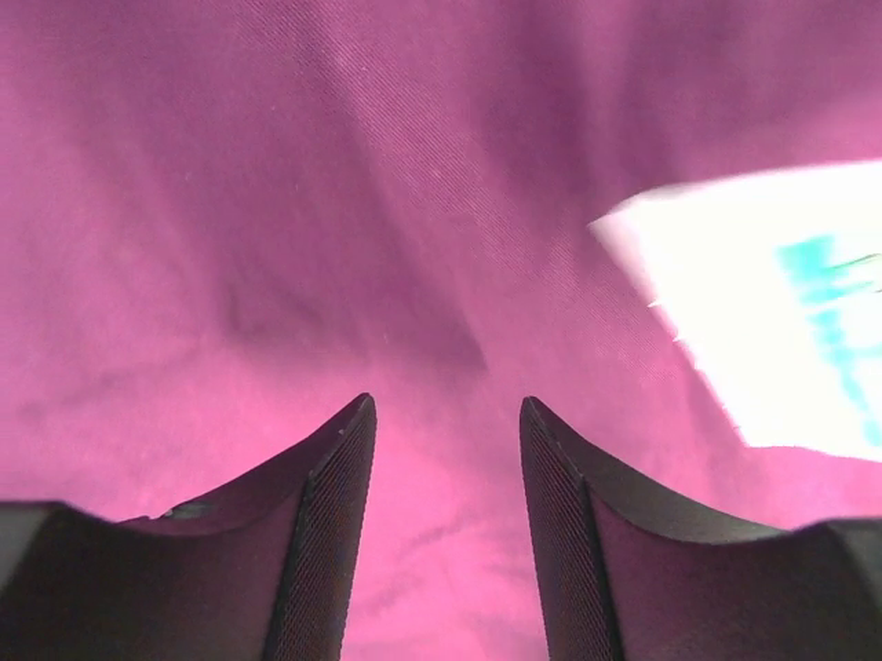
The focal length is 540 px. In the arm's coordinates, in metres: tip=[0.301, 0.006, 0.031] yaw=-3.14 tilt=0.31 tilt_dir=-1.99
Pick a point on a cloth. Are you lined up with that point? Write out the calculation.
Cloth: at (277, 210)
Spot straight below the gripper: (438, 367)
Error right in the image ~ -0.040 m
Error up in the image ~ 0.052 m
Image right, in the arm's axes = (cos(yaw), sin(yaw)) = (cos(-3.14), sin(-3.14)) = (-1.000, -0.002)
Image up, in the arm's axes = (-sin(yaw), cos(yaw)) = (0.002, -1.000)
Move = error right * image right + error up * image up = -0.040 * (-1.000, -0.002) + 0.052 * (0.002, -1.000) = (0.040, -0.052) m
Target = tip + move = (0.301, 0.006) + (0.040, -0.052) = (0.341, -0.046) m
Length of the move = sqrt(0.040**2 + (-0.052)**2) = 0.066 m
Lined up (within 0.02 m)? 0.066 >= 0.02, so no
